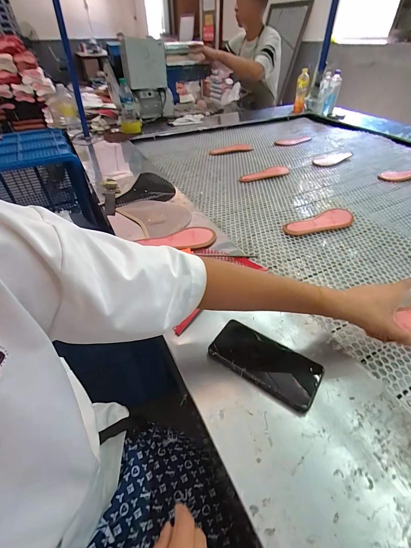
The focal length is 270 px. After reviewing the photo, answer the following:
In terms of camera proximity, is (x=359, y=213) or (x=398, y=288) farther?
(x=359, y=213)

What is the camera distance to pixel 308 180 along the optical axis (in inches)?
38.64

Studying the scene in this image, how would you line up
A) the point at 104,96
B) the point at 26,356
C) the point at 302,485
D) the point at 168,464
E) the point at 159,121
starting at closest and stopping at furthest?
the point at 26,356 → the point at 302,485 → the point at 168,464 → the point at 159,121 → the point at 104,96

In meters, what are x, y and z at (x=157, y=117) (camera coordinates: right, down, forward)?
(-0.270, -0.877, 1.489)

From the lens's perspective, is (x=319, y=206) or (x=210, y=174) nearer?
(x=319, y=206)

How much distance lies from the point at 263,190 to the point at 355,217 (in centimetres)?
30.6

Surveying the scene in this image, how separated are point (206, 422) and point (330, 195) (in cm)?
82.5

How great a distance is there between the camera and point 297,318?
470 mm

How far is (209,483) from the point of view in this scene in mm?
415

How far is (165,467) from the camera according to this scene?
416mm

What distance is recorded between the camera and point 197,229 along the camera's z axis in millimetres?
675

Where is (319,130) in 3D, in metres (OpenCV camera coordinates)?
(0.635, -0.796, 1.478)

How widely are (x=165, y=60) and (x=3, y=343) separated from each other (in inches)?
70.05

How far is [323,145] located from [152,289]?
132.8cm

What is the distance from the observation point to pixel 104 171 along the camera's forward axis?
5.036ft

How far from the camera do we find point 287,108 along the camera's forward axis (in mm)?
1754

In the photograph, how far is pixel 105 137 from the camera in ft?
4.29

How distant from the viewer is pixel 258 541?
27.2cm

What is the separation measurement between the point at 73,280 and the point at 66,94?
4.834 feet

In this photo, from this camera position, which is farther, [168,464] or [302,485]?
[168,464]

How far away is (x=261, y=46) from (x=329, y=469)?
6.550 ft

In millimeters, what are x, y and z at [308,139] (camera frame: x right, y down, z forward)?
(522, -683, 1353)

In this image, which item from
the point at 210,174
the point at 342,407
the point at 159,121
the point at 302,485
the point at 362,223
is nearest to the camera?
the point at 302,485
